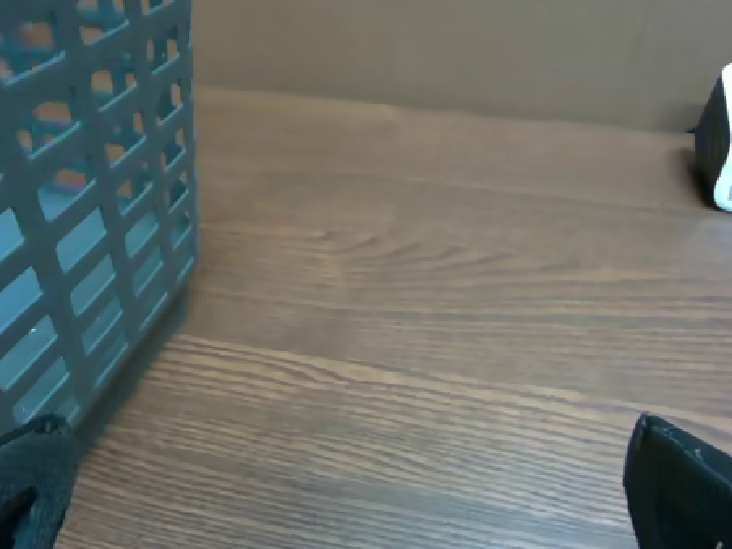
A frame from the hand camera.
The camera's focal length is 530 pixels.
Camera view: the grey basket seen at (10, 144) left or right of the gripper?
Left
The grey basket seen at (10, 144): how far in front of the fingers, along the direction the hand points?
7.1 centimeters
